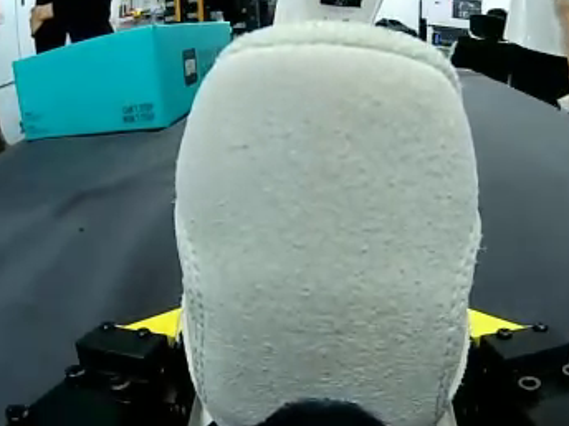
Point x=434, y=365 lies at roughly 0.052 metres from the camera.
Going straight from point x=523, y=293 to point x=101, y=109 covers 0.513 metres.
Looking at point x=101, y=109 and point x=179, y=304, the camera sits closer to point x=179, y=304.
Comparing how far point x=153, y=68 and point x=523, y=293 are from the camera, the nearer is point x=523, y=293.
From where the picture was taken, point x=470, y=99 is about 0.518 metres away.
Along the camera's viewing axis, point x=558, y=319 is 0.126 metres out.
